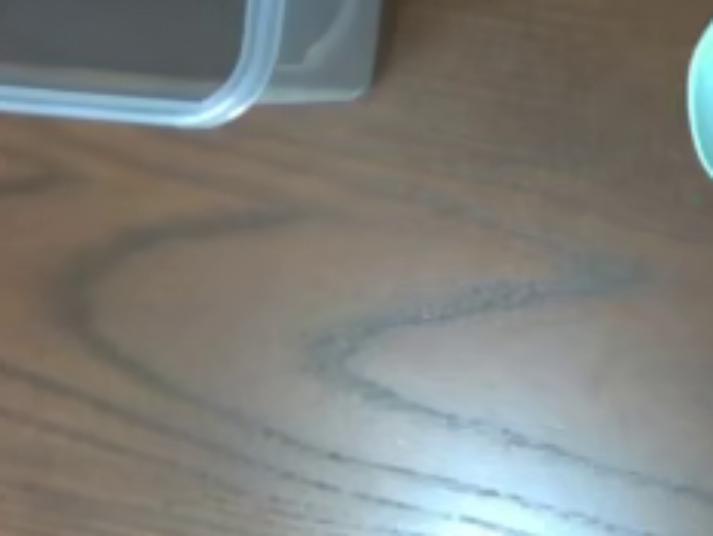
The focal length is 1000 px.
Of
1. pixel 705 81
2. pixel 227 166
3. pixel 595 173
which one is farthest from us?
pixel 227 166

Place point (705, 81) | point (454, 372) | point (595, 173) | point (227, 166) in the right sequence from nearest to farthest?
point (705, 81)
point (595, 173)
point (454, 372)
point (227, 166)

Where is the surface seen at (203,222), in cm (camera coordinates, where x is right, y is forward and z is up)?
(-4.8, 35.0, 1.5)

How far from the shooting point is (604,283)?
301mm

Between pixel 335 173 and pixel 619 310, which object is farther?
pixel 335 173

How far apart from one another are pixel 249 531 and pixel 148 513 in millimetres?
38

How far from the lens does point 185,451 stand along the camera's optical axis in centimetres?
36.2

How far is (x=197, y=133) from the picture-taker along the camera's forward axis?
0.35 m

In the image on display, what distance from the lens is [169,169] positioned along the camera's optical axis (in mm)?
352

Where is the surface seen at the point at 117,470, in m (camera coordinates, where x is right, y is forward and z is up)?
(-0.080, 0.373, -0.071)

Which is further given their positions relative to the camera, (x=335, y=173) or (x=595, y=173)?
(x=335, y=173)

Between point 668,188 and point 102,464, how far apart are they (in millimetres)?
220

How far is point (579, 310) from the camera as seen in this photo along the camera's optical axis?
1.001ft

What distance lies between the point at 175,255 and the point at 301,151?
5.8 centimetres

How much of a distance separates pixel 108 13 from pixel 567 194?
16.3cm

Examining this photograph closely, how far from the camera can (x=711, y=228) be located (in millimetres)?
287

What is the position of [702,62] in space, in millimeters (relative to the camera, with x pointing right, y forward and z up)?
(100, 277, 60)

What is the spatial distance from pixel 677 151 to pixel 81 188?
202 millimetres

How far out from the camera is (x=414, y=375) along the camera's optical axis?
0.33 metres

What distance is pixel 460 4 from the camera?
30.9 cm

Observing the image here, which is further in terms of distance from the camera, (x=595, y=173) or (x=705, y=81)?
(x=595, y=173)

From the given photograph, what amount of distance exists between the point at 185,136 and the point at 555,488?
0.17 m

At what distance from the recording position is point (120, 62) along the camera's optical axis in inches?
13.90
